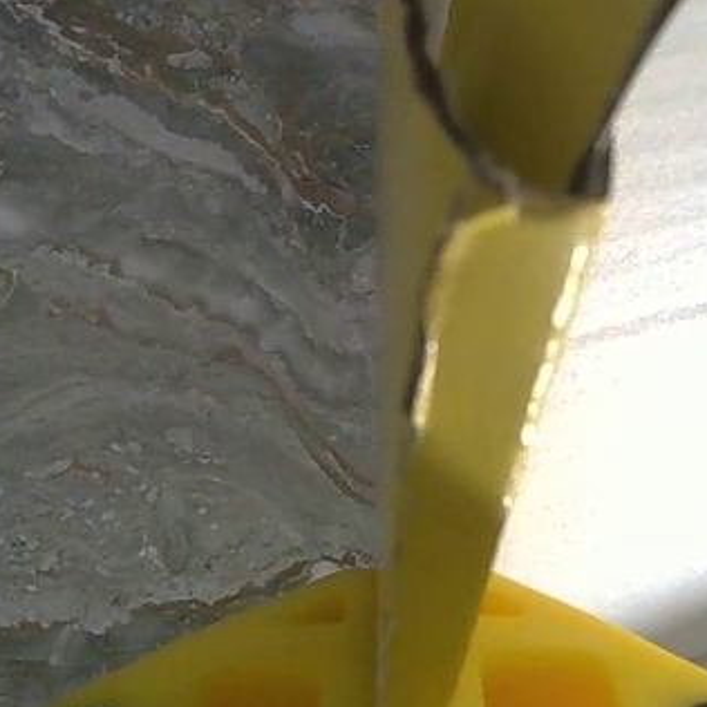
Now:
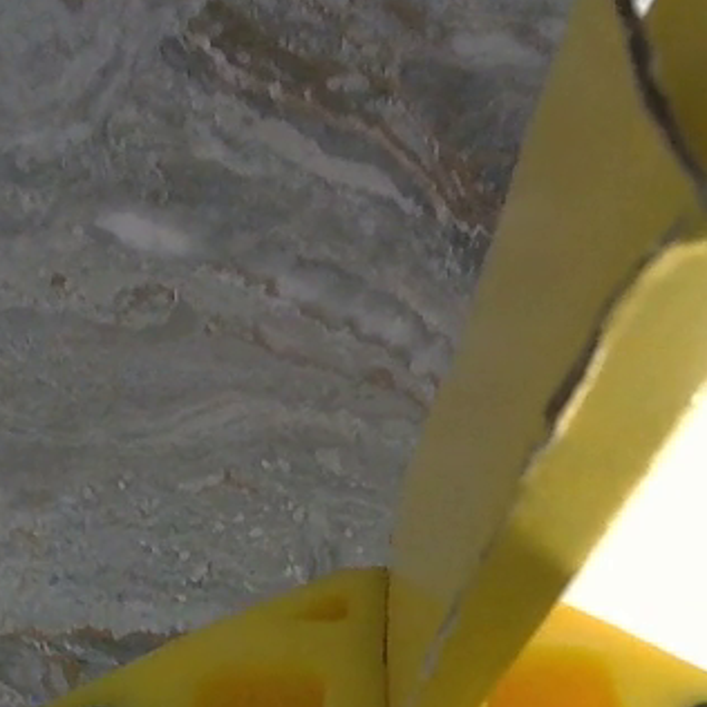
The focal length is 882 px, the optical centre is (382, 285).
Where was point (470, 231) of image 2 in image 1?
[315, 209]
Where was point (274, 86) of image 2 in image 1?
[112, 60]
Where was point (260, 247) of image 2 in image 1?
[103, 226]
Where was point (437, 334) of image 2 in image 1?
[285, 310]
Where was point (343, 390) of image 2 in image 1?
[192, 369]
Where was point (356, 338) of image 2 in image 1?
[205, 317]
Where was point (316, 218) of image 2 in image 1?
[160, 196]
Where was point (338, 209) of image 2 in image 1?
[183, 187]
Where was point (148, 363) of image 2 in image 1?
out of view
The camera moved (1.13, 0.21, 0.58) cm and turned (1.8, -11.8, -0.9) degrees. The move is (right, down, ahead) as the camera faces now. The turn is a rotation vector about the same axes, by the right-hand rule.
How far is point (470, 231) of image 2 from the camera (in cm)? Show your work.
Match in image 1: (315, 209)
Lens distortion: small
With the camera's turn undone = (315, 209) rotated by (-1.8, 11.8, 0.9) degrees = (498, 237)
Disparity in x = 498 − 470 = 28 px
Pixels from centre = 498 − 382 = 116 px
Depth = (focal length × move right − pixels from centre × move ahead) ÷ disparity = (882 × 1.13 − 116 × 0.58) ÷ 28 = (996.66 − 67.28) ÷ 28 = 929.38 ÷ 28 = 33.2 cm
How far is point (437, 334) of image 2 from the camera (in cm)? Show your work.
Match in image 1: (285, 310)
Lens distortion: small
With the camera's turn undone = (285, 310) rotated by (-1.8, 11.8, 0.9) degrees = (467, 338)
Disparity in x = 467 − 437 = 30 px
Pixels from centre = 467 − 382 = 85 px
Depth = (focal length × move right − pixels from centre × move ahead) ÷ disparity = (882 × 1.13 − 85 × 0.58) ÷ 30 = (996.66 − 49.3) ÷ 30 = 947.36 ÷ 30 = 31.6 cm
